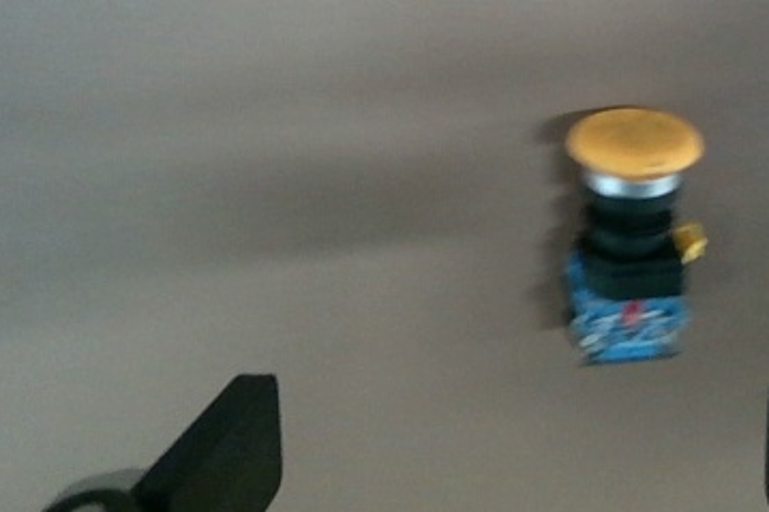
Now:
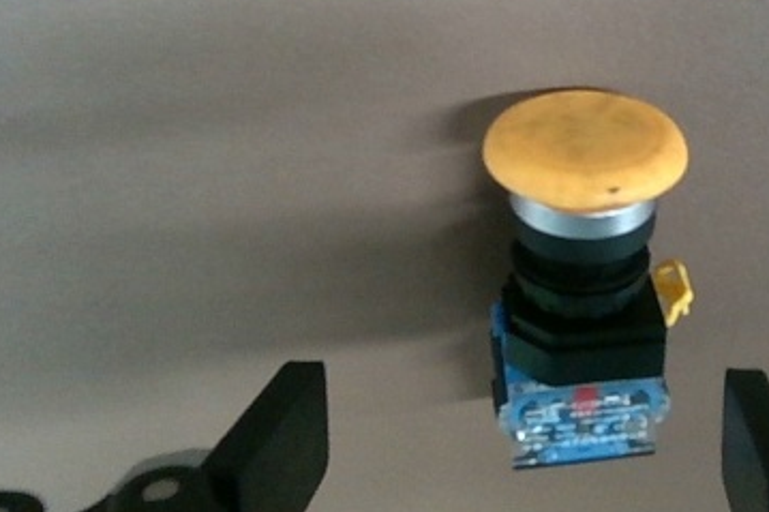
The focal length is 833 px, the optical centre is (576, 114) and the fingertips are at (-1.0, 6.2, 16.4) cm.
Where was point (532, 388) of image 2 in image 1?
[596, 304]
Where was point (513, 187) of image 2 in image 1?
[586, 165]
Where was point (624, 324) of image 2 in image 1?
[657, 258]
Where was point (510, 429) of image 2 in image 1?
[579, 335]
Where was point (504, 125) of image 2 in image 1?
[581, 128]
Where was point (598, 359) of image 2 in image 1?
[641, 282]
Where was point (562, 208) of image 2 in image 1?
[619, 177]
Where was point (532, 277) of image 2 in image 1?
[599, 224]
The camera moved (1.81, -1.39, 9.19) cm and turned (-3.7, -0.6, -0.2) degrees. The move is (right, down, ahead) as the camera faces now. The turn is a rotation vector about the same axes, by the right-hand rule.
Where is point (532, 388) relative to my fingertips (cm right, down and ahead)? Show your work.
Match in image 1: (596, 304)
Lens distortion: small
Without the rotation = (596, 304) rotated by (3.7, 0.6, 0.2) degrees = (604, 248)
Parallax in y = 248 − 388 = -140 px
Pixels from centre = 248 − 114 = 134 px
Depth = (focal length × move down − pixels from centre × move ahead) ÷ parallax = (833 × (-1.39) − 134 × 9.19) ÷ (-140) = (-1157.87 − 1231.46) ÷ (-140) = -2389.33 ÷ (-140) = 17.1 cm
Right of the camera = (x − centre x) × depth ÷ focal length = (532 − 576) × 17.1 ÷ 833 = -0.9 cm
Down from the camera = (y − centre y) × depth ÷ focal length = (388 − 114) × 17.1 ÷ 833 = 5.6 cm
From the fingertips = (right, down, depth) − fingertips = (-0.9, 5.6, 17.1) − (-1.0, 6.2, 16.4) = (0.1, -0.6, 0.7) cm
Is that point where the fingertips would close? maybe
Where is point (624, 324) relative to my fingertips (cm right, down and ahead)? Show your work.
Match in image 1: (657, 258)
Lens distortion: small
Without the rotation = (657, 258) rotated by (3.7, 0.6, 0.2) degrees = (665, 204)
Parallax in y = 204 − 324 = -120 px
Pixels from centre = 204 − 114 = 90 px
Depth = (focal length × move down − pixels from centre × move ahead) ÷ parallax = (833 × (-1.39) − 90 × 9.19) ÷ (-120) = (-1157.87 − 827.1) ÷ (-120) = -1984.97 ÷ (-120) = 16.5 cm
Right of the camera = (x − centre x) × depth ÷ focal length = (624 − 576) × 16.5 ÷ 833 = 1.0 cm
Down from the camera = (y − centre y) × depth ÷ focal length = (324 − 114) × 16.5 ÷ 833 = 4.2 cm
From the fingertips = (right, down, depth) − fingertips = (1.0, 4.2, 16.5) − (-1.0, 6.2, 16.4) = (2.0, -2.0, 0.1) cm
Is that point where the fingertips would close? no
